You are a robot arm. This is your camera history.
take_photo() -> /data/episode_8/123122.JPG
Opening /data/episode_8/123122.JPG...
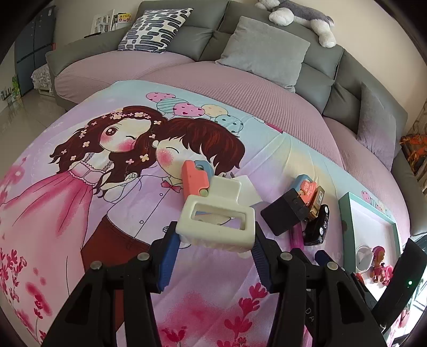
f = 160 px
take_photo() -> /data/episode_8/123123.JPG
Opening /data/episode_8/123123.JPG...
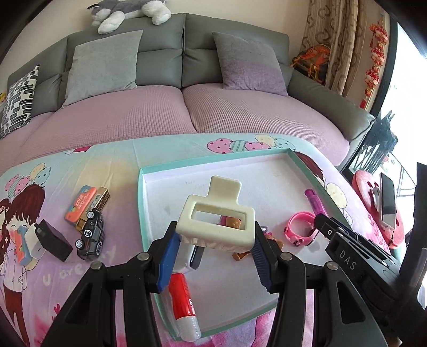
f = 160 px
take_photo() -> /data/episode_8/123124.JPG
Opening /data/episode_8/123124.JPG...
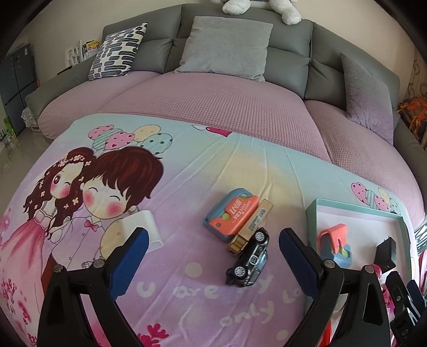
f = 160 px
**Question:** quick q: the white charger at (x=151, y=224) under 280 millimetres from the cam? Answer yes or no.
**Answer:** Yes.

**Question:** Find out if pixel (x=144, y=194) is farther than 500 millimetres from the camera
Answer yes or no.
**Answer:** No.

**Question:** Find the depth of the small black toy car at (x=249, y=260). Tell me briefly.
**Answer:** I'd estimate 148 millimetres.

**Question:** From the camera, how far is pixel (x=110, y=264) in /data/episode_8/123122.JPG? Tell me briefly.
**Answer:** 129 millimetres or so.

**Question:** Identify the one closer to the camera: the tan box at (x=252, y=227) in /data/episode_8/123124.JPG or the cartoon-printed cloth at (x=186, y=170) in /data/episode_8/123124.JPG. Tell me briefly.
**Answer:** Closer: the tan box

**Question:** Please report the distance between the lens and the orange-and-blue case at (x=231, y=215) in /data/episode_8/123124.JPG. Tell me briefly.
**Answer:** I'd say 189 millimetres.

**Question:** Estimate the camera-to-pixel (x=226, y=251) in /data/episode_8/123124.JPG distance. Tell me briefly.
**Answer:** About 181 millimetres from the camera.

